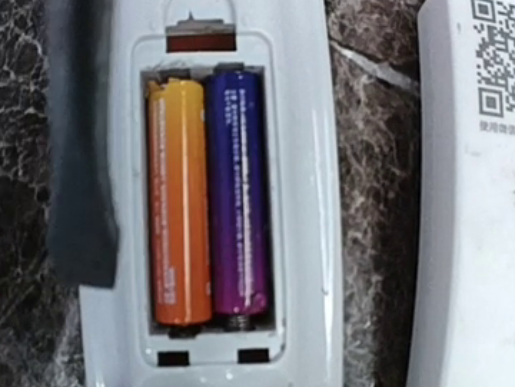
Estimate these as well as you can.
Query: To bring the orange-red battery to the white remote control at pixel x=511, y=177, is the motion to the right or to the left in the image?
Result: right
Query: Up or down: where is the orange-red battery in the image relative to the white remote control?
Result: down
